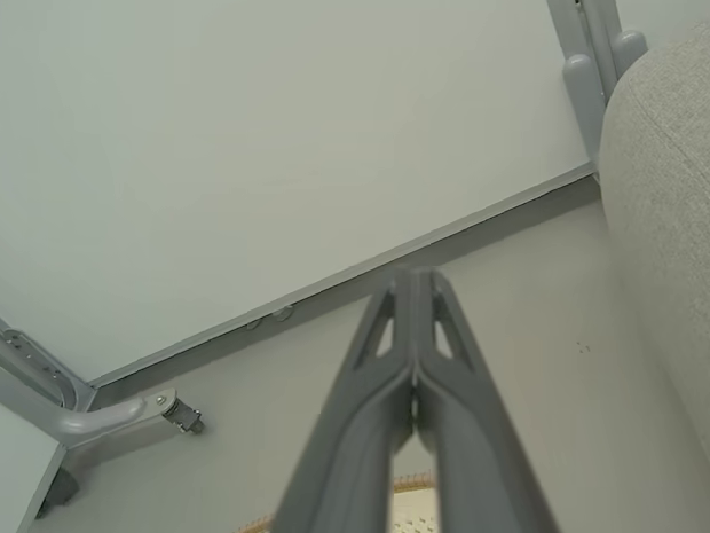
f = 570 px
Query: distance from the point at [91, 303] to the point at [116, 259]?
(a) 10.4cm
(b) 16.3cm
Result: a
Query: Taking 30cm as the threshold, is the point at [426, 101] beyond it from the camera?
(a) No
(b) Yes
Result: b
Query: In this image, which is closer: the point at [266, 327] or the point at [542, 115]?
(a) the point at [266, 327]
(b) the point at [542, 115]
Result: b
